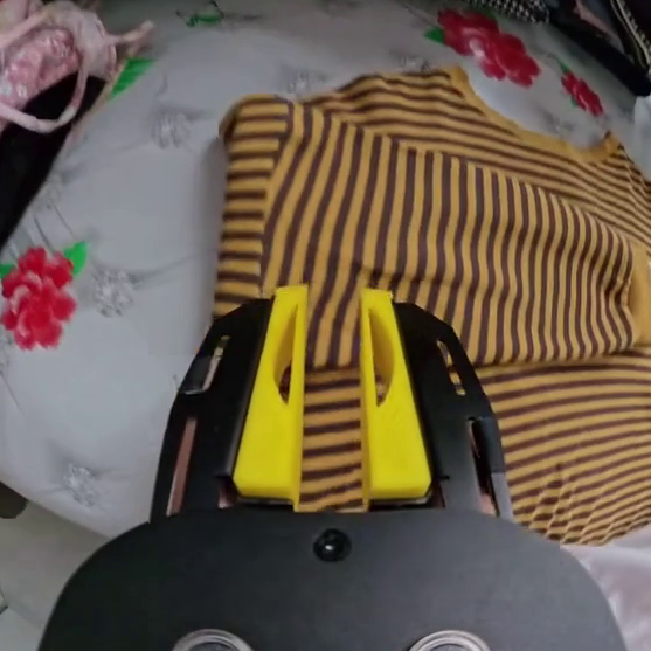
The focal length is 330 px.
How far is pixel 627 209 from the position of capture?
0.276 m

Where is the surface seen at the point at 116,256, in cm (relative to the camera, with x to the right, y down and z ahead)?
(-15.2, -4.6, 20.8)

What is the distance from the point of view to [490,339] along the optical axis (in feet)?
0.752

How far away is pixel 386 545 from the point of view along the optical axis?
5.0 cm

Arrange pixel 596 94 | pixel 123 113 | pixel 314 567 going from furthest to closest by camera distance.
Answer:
pixel 596 94 > pixel 123 113 > pixel 314 567

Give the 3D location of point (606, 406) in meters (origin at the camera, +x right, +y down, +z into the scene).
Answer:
(0.277, 0.089, 0.251)

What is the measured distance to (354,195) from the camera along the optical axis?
22.0 cm

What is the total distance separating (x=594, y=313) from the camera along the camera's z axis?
0.248 m

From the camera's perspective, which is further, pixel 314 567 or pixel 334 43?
pixel 334 43

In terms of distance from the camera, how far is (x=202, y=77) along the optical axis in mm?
224

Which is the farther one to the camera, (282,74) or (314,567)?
(282,74)

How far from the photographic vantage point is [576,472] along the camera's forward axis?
23.9 cm

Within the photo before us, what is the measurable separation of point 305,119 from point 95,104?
0.651 ft

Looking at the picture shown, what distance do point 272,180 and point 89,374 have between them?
18.5cm

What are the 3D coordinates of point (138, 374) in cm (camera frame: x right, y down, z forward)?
(-12.7, 3.5, 20.3)

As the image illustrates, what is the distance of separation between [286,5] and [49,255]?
0.335 metres

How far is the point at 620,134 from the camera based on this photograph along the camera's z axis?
0.301 meters

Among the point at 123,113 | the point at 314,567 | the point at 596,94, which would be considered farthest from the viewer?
the point at 596,94

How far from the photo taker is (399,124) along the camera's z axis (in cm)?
23.7

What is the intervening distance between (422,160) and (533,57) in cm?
30.1

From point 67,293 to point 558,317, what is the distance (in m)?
0.397

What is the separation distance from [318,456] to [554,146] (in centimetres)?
36.2
